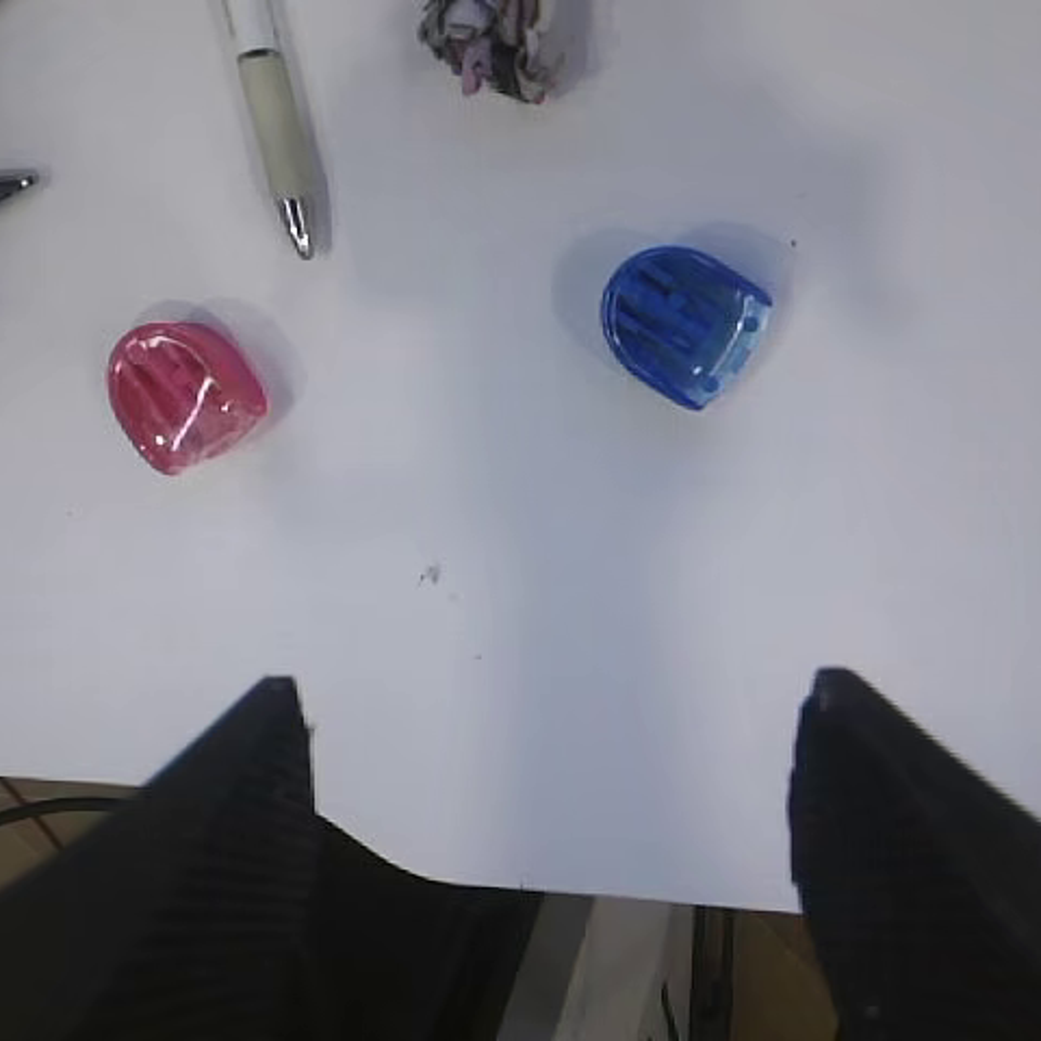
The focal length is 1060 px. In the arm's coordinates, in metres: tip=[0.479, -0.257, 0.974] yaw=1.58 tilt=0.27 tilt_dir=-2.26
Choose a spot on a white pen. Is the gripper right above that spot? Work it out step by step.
White pen: at (283, 142)
Spot straight below the gripper: (667, 410)
Gap right in the image ≈ -0.106 m
Gap up in the image ≈ 0.071 m
Image right, in the arm's axes = (cos(yaw), sin(yaw)) = (cos(1.58), sin(1.58)) = (-0.009, 1.000)
Image up, in the arm's axes = (-sin(yaw), cos(yaw)) = (-1.000, -0.009)
Move = gap right · image right + gap up · image up = -0.106 · (-0.009, 1.000) + 0.071 · (-1.000, -0.009) = (-0.070, -0.107) m
Goal = tip + move = (0.479, -0.257) + (-0.070, -0.107) = (0.409, -0.364) m
Distance to move = √((-0.070)² + (-0.107)²) = 0.128 m
Lined up (within 0.02 m)? 0.128 ≥ 0.02, so no
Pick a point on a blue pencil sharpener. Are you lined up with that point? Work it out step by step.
Blue pencil sharpener: at (684, 315)
Spot straight below the gripper: (667, 410)
Gap right in the image ≈ 0.004 m
Gap up in the image ≈ 0.027 m
Image right, in the arm's axes = (cos(yaw), sin(yaw)) = (cos(1.58), sin(1.58)) = (-0.009, 1.000)
Image up, in the arm's axes = (-sin(yaw), cos(yaw)) = (-1.000, -0.009)
Move = gap right · image right + gap up · image up = 0.004 · (-0.009, 1.000) + 0.027 · (-1.000, -0.009) = (-0.027, 0.004) m
Goal = tip + move = (0.479, -0.257) + (-0.027, 0.004) = (0.452, -0.253) m
Distance to move = √((-0.027)² + 0.004²) = 0.027 m
Lined up (within 0.02 m)? 0.027 ≥ 0.02, so no
